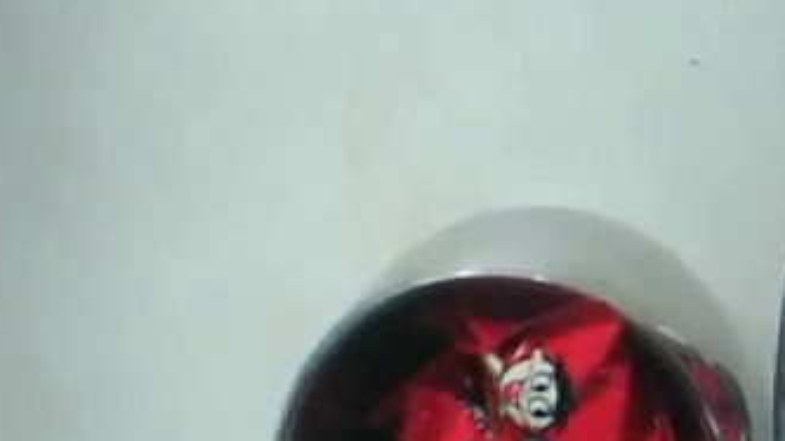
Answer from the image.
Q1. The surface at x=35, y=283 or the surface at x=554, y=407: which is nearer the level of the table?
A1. surface at x=35, y=283

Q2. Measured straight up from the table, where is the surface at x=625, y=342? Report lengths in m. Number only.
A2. 0.073

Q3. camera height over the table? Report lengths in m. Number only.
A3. 0.233

